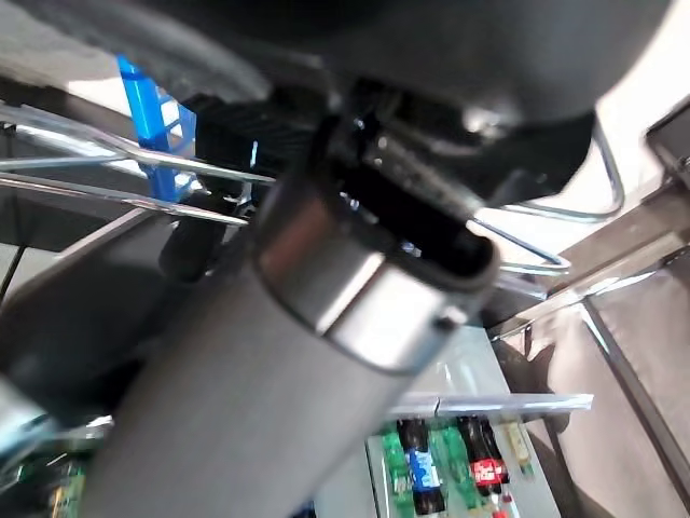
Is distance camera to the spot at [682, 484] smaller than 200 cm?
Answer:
Yep
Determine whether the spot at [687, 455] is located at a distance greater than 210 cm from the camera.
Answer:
Nope
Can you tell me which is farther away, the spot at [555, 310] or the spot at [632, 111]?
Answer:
The spot at [555, 310]
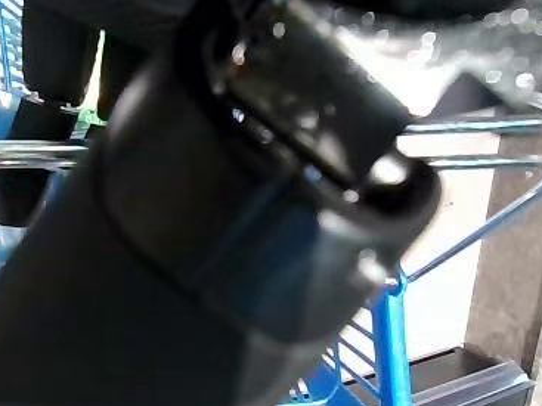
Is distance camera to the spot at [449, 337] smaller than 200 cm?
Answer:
Yep
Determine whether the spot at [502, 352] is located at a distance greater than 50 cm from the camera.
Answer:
Yep
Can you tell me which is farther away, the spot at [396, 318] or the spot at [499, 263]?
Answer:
The spot at [499, 263]
